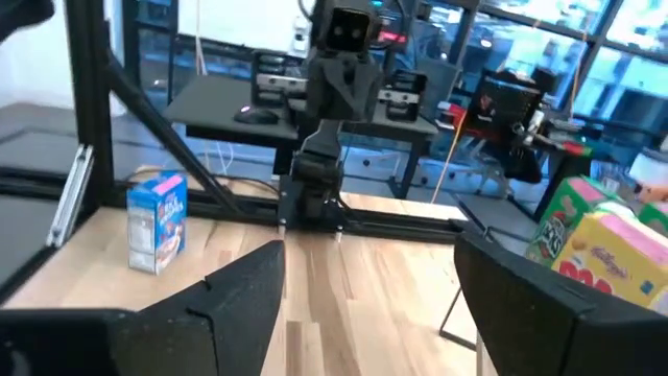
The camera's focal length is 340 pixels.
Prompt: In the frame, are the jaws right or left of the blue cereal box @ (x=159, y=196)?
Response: Right

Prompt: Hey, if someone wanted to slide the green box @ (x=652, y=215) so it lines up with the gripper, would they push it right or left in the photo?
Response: Left

